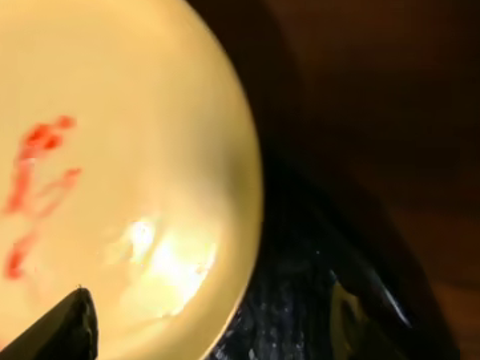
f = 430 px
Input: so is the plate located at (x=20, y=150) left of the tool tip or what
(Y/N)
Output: Y
